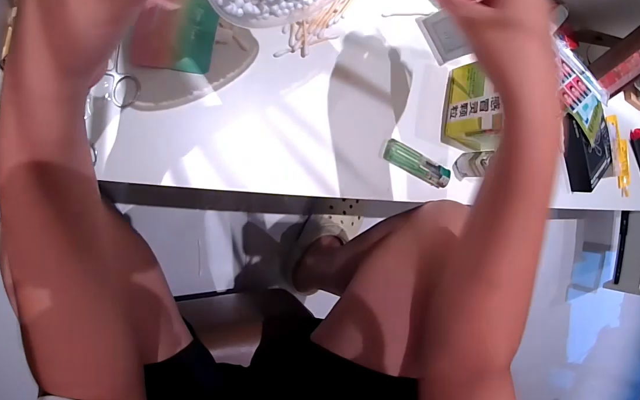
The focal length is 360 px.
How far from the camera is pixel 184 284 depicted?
63.1cm

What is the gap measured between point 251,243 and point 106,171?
0.442 metres

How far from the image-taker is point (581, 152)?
460mm

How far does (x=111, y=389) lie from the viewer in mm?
167

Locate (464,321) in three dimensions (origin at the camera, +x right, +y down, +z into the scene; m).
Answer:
(0.103, 0.088, 0.232)

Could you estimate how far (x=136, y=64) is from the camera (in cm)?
26.2

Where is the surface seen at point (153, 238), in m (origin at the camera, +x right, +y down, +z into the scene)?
(-0.306, 0.074, 0.610)

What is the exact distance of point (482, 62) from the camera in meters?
0.189

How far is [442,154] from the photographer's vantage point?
1.256 ft

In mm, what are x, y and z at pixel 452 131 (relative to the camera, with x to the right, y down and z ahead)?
(150, -76, 382)

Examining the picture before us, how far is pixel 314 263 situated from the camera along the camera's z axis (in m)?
0.627

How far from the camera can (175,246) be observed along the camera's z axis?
626mm

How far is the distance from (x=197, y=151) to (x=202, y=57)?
0.269 feet

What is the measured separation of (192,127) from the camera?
0.950 ft
